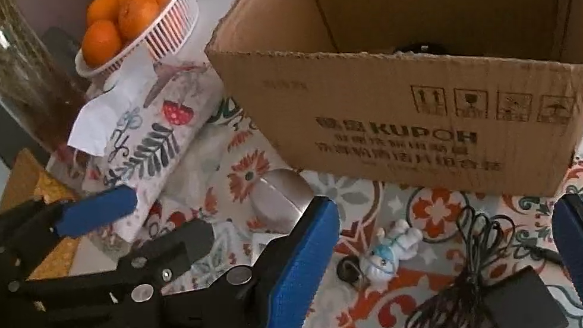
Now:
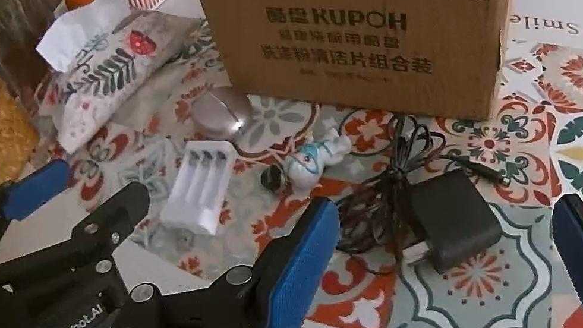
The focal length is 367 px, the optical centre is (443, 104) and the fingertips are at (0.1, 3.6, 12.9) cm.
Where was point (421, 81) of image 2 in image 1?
[489, 174]
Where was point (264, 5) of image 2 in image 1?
[313, 114]
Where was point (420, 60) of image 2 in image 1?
[490, 163]
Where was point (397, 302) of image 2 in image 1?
out of view
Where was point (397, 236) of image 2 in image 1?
[474, 326]
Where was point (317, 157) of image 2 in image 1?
[392, 257]
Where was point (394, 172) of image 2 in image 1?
[471, 278]
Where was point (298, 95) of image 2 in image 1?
[358, 174]
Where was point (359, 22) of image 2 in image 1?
[424, 135]
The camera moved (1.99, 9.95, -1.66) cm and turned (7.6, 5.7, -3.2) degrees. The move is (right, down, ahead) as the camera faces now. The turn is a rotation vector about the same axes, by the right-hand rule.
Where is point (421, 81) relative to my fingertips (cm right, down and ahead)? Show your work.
Same point in image 1: (489, 174)
Lens distortion: small
Without the rotation = (489, 174) rotated by (-7.6, -5.7, 3.2) degrees = (448, 227)
Disparity in y = 227 - 81 = 146 px
Pixels from centre = 227 - 104 = 123 px
Depth = (focal length * move down - pixels from centre * move ahead) / disparity = (367 * 9.95 - 123 * (-1.66)) / 146 = (3651.65 - (-204.18)) / 146 = 3855.83 / 146 = 26.4 cm
Right of the camera = (x - centre x) * depth / focal length = (421 - 443) * 26.4 / 367 = -1.6 cm
Down from the camera = (y - centre y) * depth / focal length = (81 - 104) * 26.4 / 367 = -1.7 cm
From the fingertips = (right, down, depth) - fingertips = (-1.6, -1.7, 26.4) - (0.1, 3.6, 12.9) = (-1.7, -5.3, 13.5) cm
Between the fingers? no
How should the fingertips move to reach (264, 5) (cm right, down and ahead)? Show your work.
Same point in image 1: (313, 114)
Lens distortion: too large to triangulate
Depth ~ 22.8 cm
Right of the camera ~ -12.5 cm
Down from the camera ~ -7.0 cm
From the fingertips = (right, down, depth) - fingertips = (-12.5, -7.0, 22.8) - (0.1, 3.6, 12.9) = (-12.6, -10.6, 9.9) cm
Between the fingers? no
